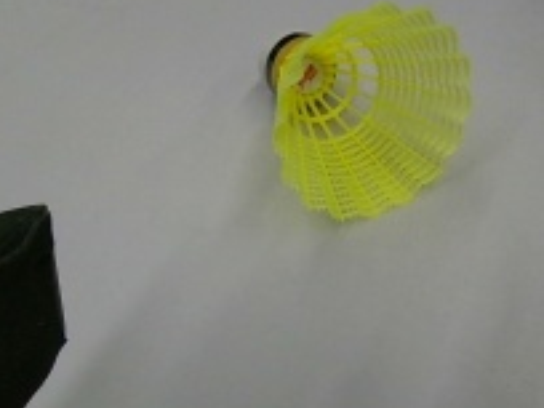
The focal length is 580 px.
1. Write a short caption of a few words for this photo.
Yellow shuttlecock lying on its side
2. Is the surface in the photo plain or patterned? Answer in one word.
Plain
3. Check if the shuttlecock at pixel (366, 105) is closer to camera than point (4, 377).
No.
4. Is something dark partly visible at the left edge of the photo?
Yes, at the lower left.
